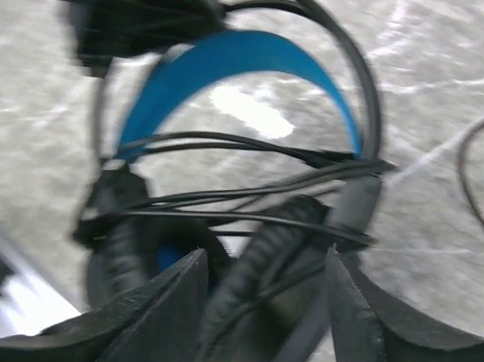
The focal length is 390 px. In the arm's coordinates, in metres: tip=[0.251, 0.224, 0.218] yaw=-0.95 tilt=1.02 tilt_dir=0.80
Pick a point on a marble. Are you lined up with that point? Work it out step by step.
Marble: at (452, 45)
Where the gripper would land if lowered vertically: (283, 259)
Error right in the image ~ 0.101 m
Error up in the image ~ 0.185 m
Image right, in the arm's axes = (cos(yaw), sin(yaw)) = (cos(-0.95), sin(-0.95)) = (0.582, -0.813)
Image up, in the arm's axes = (-sin(yaw), cos(yaw)) = (0.813, 0.582)
Move = error right * image right + error up * image up = 0.101 * (0.582, -0.813) + 0.185 * (0.813, 0.582) = (0.209, 0.026) m
Target = tip + move = (0.251, 0.224) + (0.209, 0.026) = (0.460, 0.250) m
Distance to move = sqrt(0.209**2 + 0.026**2) = 0.211 m
Lined up (within 0.02 m)? 0.211 >= 0.02, so no
